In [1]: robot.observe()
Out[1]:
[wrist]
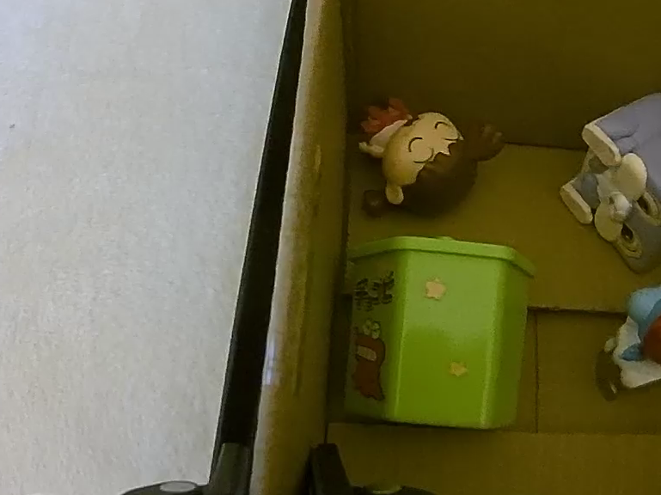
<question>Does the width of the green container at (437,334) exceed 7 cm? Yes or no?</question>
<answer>No</answer>
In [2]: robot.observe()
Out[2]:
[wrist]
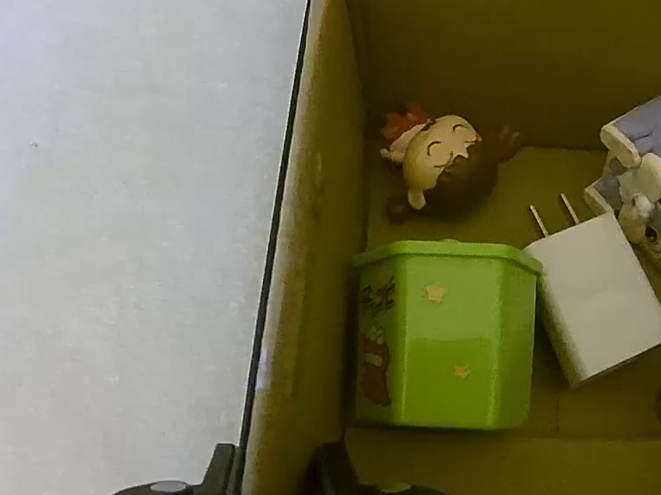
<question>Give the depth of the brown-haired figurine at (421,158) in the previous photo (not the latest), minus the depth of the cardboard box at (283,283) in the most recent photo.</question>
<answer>7.6 cm</answer>
